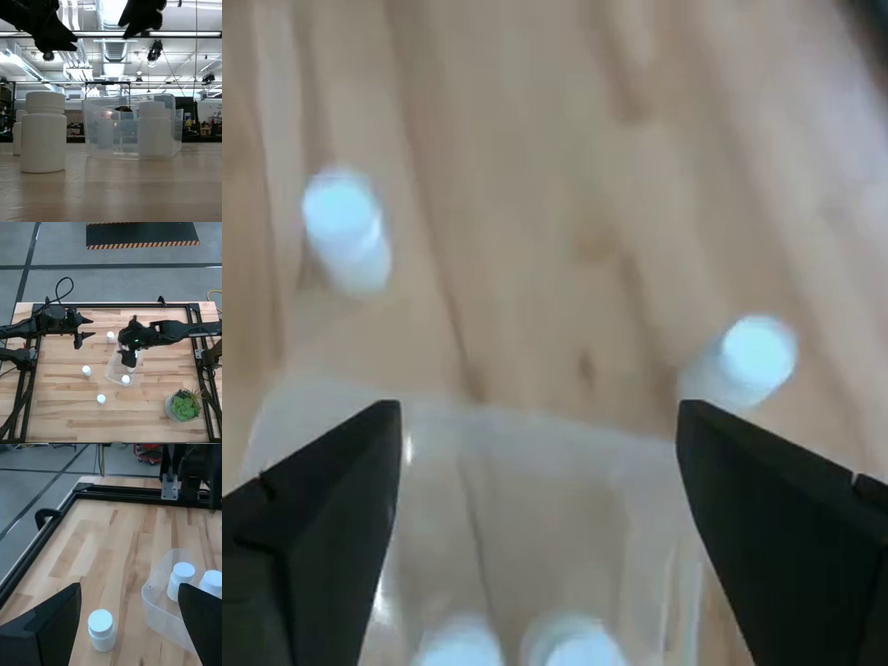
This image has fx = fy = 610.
right of the claw: the basket located at (461,461)? No
In the hand cam, gripper up or down to aim squarely at the basket located at (461,461)? Down
By how much should the gripper move forward to bring its tips level with the basket located at (461,461)? Approx. 0.196 meters
